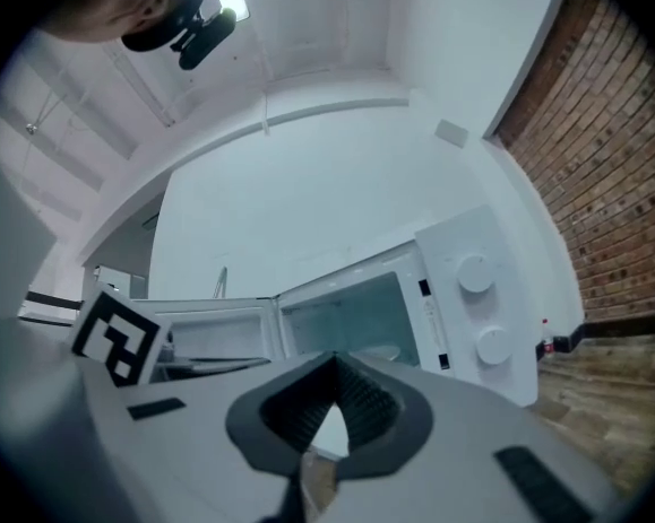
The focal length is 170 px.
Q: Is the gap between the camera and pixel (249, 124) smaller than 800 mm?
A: No.
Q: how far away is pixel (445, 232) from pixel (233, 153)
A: About 1546 mm.
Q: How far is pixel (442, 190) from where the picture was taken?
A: About 819 mm.
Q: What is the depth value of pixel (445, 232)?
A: About 170 mm.
